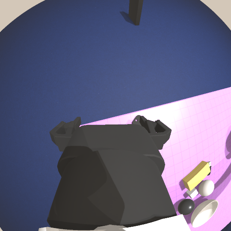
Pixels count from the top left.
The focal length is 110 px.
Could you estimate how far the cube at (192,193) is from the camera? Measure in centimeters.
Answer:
15.4 cm
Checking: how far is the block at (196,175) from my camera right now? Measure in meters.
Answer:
0.157 m
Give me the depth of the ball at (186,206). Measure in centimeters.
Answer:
13.7 cm
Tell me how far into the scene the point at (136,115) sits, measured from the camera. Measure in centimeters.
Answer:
20.0 cm
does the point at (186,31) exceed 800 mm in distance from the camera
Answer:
Yes
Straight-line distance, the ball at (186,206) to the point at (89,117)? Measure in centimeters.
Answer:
85.4 cm
